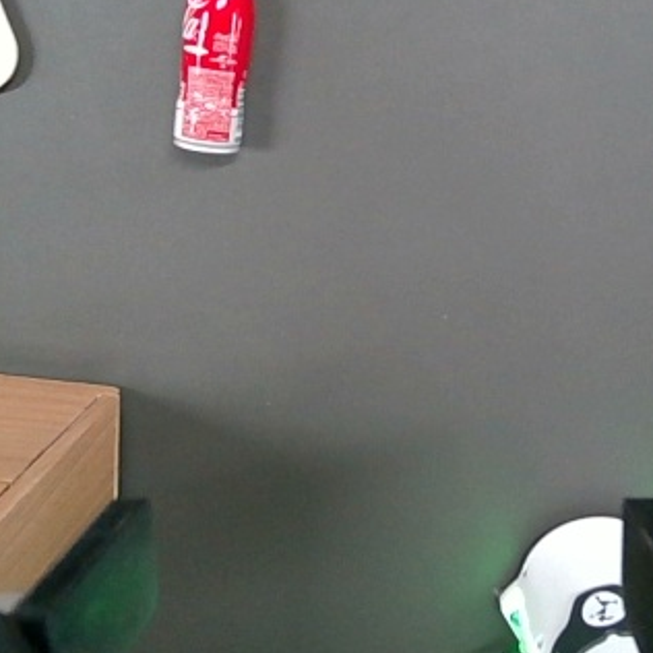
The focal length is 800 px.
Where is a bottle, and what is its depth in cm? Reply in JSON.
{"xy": [220, 3], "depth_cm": 60.3}
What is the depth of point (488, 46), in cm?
65.5
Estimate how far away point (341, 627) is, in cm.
77.8
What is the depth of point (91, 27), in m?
0.64
